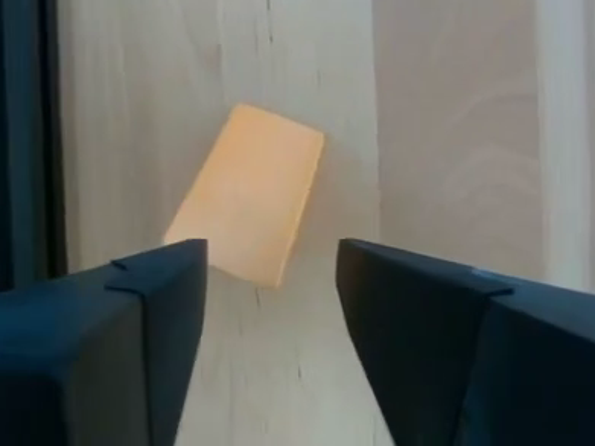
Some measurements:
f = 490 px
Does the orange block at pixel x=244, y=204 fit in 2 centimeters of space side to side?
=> no
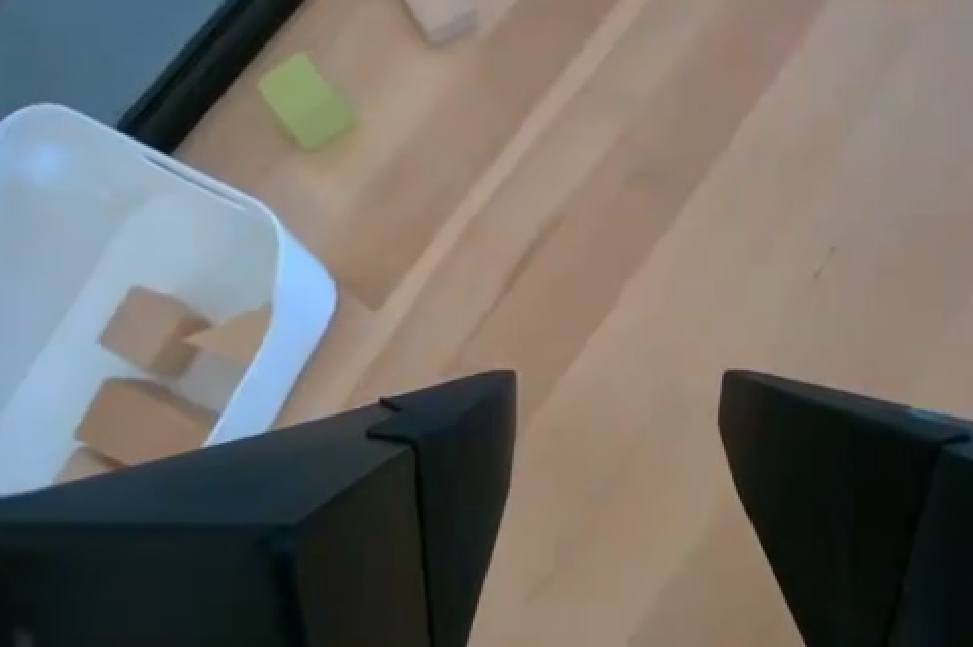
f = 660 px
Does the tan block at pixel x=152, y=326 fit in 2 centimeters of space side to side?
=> no
